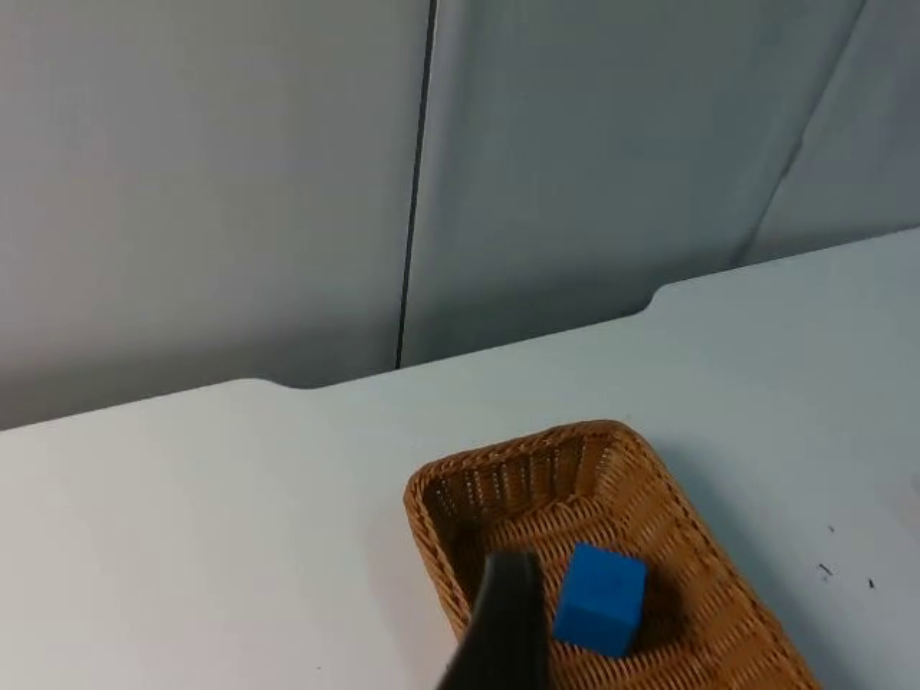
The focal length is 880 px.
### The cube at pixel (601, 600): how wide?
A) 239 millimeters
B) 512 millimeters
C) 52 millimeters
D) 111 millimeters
C

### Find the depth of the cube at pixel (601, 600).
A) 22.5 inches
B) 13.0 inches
A

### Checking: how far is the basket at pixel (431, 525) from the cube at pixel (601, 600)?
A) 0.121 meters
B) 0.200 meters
A

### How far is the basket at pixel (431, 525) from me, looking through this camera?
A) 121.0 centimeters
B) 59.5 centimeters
B

